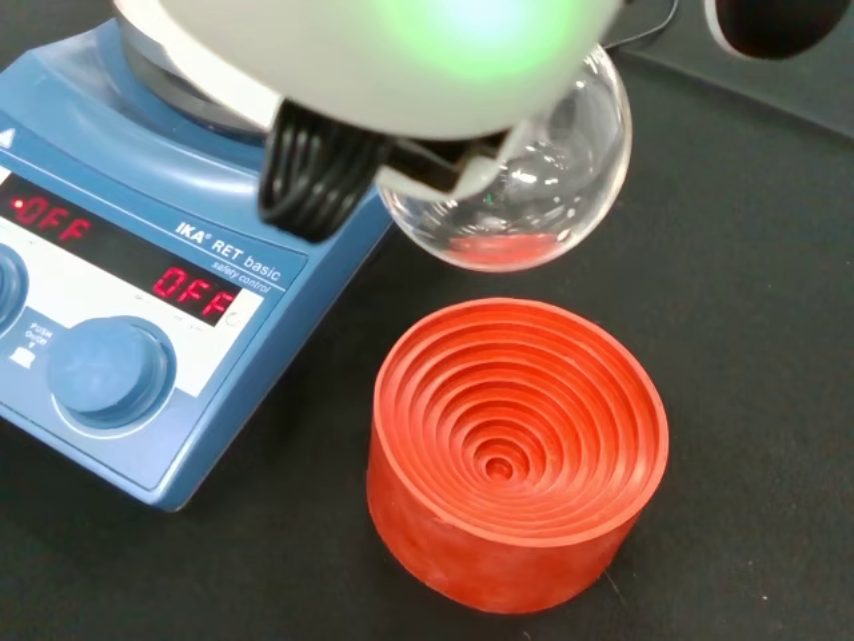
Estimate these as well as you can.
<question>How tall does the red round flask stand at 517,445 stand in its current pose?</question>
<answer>Its top is 0.047 metres up.</answer>
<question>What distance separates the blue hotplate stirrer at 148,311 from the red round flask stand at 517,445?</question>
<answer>roughly 0.136 metres</answer>
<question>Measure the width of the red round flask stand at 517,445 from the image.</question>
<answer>Just about 0.089 metres.</answer>
